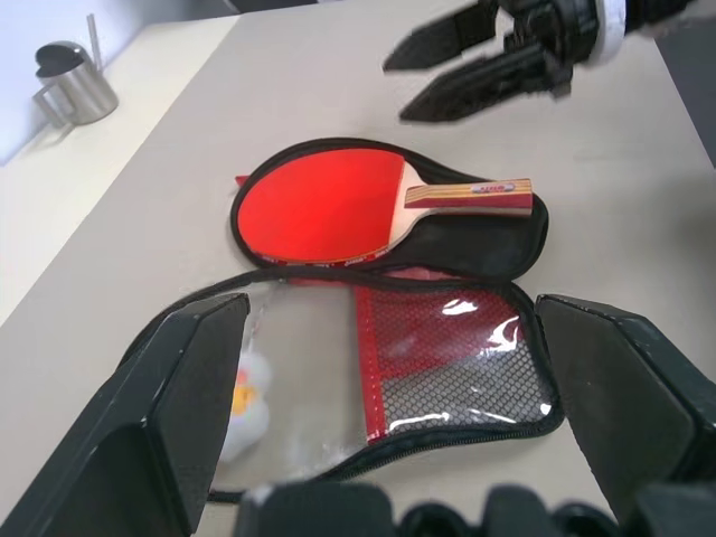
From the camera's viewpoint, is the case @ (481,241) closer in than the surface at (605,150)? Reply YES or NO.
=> YES.
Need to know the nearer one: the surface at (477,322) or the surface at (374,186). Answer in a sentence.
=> The closer one is the surface at (477,322).
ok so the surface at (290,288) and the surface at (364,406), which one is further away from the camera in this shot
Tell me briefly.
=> The surface at (290,288).
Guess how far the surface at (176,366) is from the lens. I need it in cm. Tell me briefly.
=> Maybe 7 centimetres.
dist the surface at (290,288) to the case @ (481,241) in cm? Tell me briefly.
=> Roughly 15 centimetres in a straight line.
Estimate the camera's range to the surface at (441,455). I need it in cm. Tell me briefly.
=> Looks like 25 centimetres.
